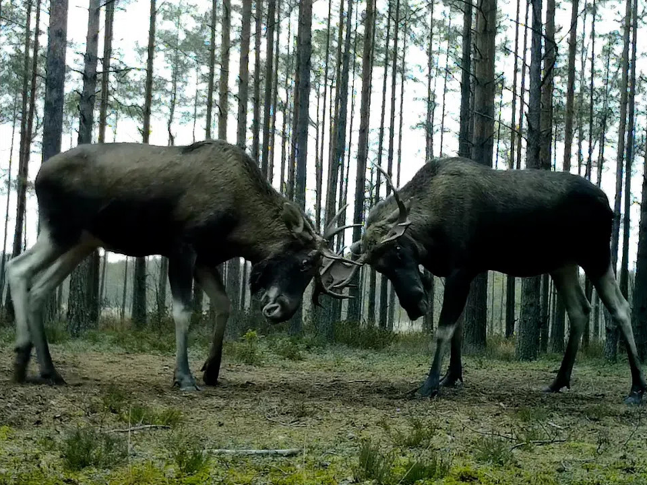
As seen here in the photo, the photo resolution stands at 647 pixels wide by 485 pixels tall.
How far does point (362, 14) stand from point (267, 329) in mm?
15397

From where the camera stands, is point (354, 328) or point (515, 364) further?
point (354, 328)

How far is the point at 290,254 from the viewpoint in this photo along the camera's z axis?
786 cm

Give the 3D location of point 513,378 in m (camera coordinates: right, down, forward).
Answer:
(2.57, 1.84, 9.90)

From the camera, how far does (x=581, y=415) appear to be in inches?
262

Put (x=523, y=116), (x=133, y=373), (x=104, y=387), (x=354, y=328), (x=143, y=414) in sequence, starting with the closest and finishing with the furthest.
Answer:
(x=143, y=414)
(x=104, y=387)
(x=133, y=373)
(x=354, y=328)
(x=523, y=116)

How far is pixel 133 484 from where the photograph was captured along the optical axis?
3.84 metres

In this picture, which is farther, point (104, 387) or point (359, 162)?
point (359, 162)

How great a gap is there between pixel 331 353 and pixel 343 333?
1983 mm

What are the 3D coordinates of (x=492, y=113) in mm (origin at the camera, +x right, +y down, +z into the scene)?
(3230, -2469, 14060)

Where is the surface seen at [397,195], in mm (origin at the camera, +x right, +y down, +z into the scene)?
(755, -475, 7475)

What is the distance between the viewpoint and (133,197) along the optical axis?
25.5ft

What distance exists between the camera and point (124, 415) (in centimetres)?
566

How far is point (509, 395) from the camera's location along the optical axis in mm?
7965

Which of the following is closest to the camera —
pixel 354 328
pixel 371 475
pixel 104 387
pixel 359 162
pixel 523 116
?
pixel 371 475

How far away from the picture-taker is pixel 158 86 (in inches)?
1373

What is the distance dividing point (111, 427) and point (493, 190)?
4886 millimetres

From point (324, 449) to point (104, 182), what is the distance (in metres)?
4.29

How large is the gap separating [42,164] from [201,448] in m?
4.80

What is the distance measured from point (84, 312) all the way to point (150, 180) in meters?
6.46

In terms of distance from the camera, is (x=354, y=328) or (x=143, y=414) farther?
(x=354, y=328)

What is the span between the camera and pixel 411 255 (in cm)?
793

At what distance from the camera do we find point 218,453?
453 cm
